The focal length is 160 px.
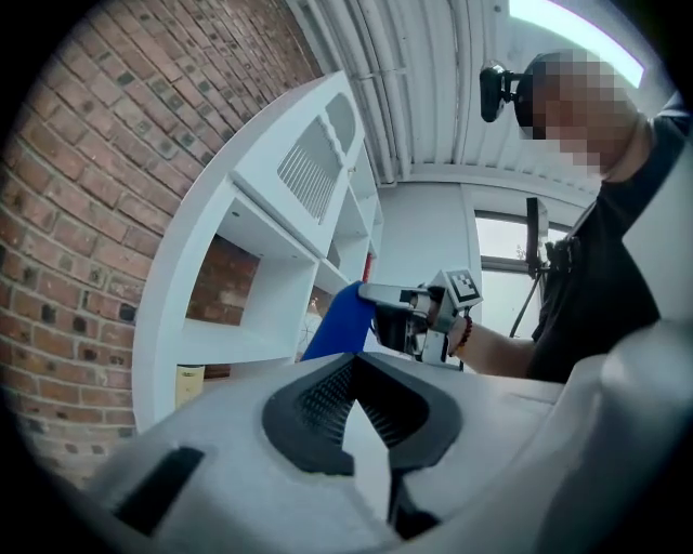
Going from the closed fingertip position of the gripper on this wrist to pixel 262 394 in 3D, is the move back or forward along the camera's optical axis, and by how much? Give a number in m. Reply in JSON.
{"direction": "back", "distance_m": 0.053}

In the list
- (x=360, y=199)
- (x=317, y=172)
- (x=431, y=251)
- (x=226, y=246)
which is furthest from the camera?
(x=431, y=251)

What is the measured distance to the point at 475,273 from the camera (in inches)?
47.10

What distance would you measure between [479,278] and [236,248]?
163.2 cm

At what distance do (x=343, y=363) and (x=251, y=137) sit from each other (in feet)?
1.205

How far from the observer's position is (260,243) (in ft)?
1.232

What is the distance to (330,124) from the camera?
37.3cm

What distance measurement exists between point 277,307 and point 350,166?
1.730ft

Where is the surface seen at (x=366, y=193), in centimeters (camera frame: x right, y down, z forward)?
(10.6, -52.4, 98.3)

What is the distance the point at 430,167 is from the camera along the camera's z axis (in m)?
1.582

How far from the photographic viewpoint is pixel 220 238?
0.435 metres

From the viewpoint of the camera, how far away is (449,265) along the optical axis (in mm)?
1291

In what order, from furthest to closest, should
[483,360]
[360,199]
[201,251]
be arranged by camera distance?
[360,199]
[483,360]
[201,251]

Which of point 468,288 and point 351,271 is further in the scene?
point 351,271

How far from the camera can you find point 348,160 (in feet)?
1.658

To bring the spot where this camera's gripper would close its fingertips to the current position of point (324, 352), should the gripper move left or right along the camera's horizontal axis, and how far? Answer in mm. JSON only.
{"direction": "left", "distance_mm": 41}

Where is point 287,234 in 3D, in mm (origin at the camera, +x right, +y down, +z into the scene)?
(-129, -84, 323)

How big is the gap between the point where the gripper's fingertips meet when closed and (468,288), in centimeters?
20.0

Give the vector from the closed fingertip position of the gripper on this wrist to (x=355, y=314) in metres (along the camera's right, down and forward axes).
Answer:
(0.000, 0.003, 0.119)

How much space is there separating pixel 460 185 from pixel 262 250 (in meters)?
2.086

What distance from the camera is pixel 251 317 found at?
1.459ft

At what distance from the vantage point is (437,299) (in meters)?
0.223

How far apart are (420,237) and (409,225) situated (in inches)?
6.80

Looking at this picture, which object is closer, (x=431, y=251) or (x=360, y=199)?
(x=360, y=199)

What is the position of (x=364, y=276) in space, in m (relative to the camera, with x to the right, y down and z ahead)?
(0.093, 0.011, 1.050)

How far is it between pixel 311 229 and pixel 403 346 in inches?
12.15

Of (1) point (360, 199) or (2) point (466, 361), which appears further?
(1) point (360, 199)
